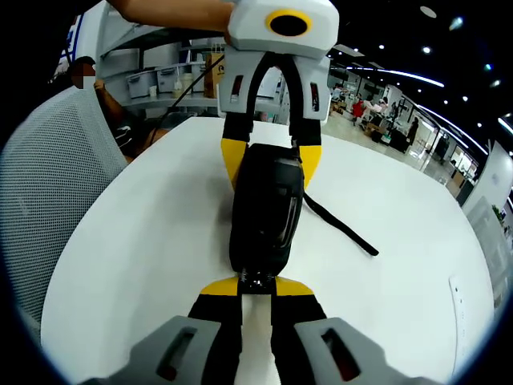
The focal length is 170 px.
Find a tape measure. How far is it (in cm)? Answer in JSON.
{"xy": [264, 208], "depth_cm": 10.5}
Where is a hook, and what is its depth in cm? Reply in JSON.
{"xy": [256, 281], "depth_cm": 11.0}
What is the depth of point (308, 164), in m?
0.15
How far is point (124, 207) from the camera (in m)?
0.16
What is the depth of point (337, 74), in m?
4.15
